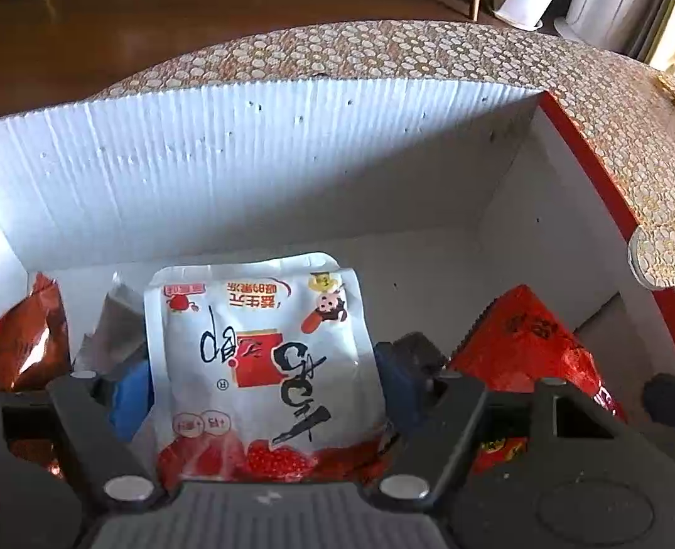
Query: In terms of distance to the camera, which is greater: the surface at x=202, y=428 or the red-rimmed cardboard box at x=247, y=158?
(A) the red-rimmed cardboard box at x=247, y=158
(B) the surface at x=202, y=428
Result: A
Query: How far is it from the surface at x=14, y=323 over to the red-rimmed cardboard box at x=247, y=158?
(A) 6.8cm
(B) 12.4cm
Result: B
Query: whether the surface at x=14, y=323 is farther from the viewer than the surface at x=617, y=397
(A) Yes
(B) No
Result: B
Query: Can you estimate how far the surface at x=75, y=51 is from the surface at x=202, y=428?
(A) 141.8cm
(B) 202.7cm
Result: A
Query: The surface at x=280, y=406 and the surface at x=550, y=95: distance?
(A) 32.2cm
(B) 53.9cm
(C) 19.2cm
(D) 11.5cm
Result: C
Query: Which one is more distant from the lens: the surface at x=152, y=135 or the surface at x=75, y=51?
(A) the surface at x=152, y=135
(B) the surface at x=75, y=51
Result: B
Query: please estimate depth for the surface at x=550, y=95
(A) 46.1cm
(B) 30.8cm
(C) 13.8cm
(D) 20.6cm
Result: D
